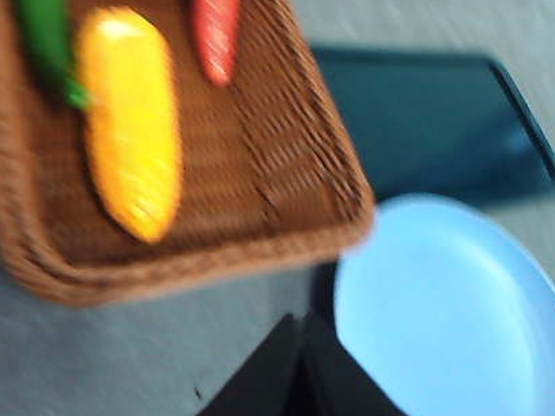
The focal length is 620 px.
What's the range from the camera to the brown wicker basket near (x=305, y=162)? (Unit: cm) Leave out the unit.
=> 37.8
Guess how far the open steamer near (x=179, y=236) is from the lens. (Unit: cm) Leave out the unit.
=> Open steamer not visible.
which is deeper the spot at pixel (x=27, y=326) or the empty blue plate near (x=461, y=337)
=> empty blue plate near (x=461, y=337)
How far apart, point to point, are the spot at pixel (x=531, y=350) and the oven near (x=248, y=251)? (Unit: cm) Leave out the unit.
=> No oven in this image.
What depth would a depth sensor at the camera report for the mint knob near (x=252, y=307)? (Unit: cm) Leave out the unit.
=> Not in frame.
